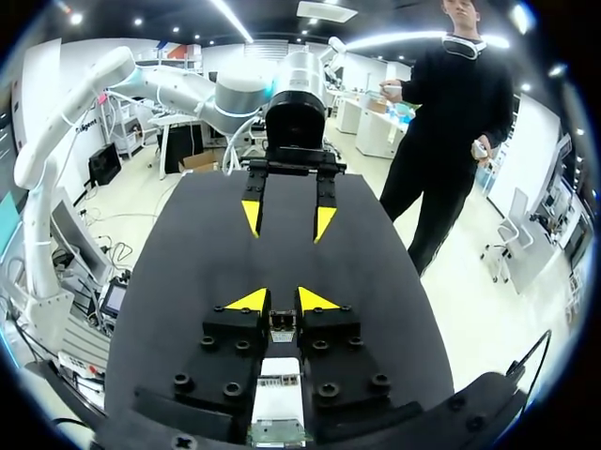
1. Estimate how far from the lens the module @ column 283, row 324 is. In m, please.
about 0.103 meters
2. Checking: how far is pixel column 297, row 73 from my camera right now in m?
about 0.231 meters
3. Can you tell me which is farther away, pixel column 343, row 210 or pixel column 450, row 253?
pixel column 450, row 253
